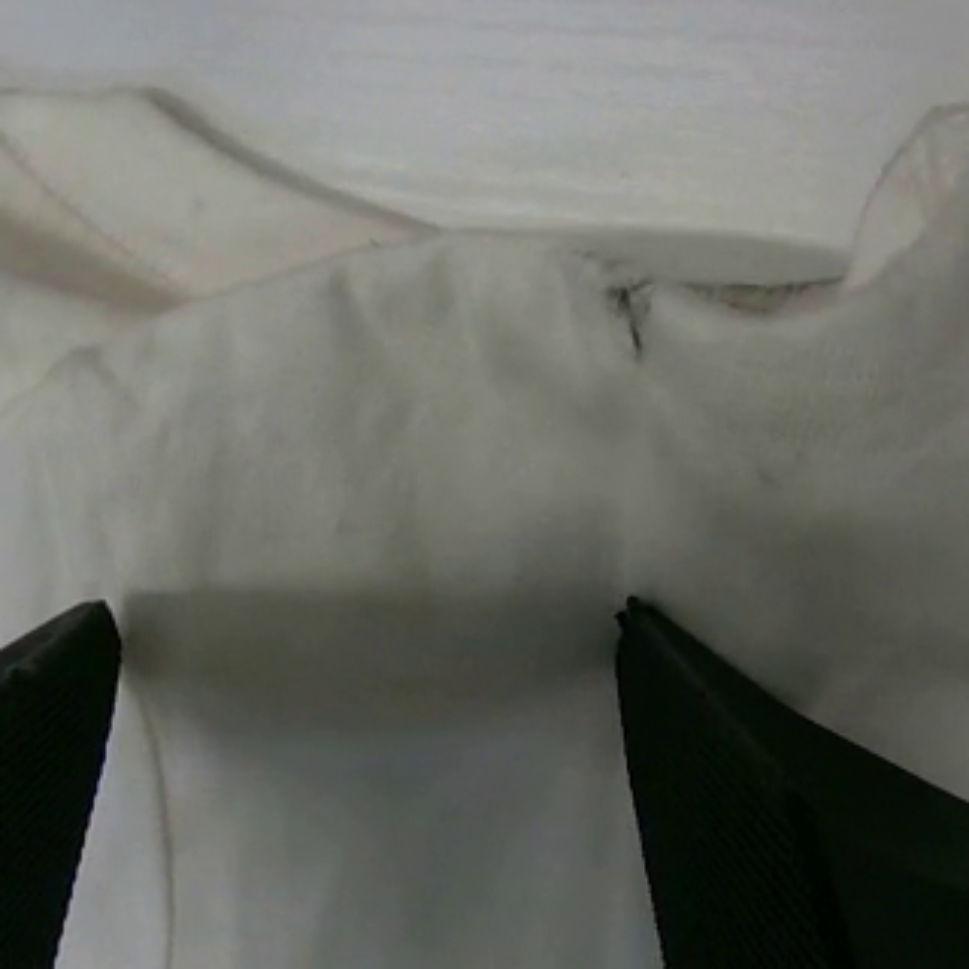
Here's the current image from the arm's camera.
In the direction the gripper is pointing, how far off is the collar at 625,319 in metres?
~0.019 m

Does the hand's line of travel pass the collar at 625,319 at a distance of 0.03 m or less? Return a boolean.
false

